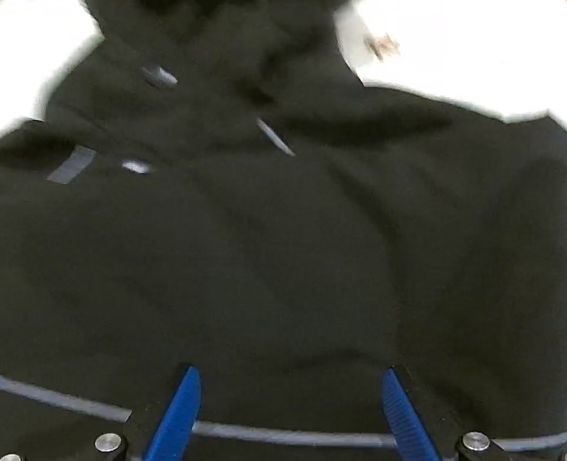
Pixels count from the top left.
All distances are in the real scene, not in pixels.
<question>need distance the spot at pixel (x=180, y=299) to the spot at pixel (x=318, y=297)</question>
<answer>0.064 m</answer>
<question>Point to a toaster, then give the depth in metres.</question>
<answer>not visible</answer>
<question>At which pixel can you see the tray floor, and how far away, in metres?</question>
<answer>no tray floor visible</answer>
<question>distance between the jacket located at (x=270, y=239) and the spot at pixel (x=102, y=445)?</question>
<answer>0.122 m</answer>
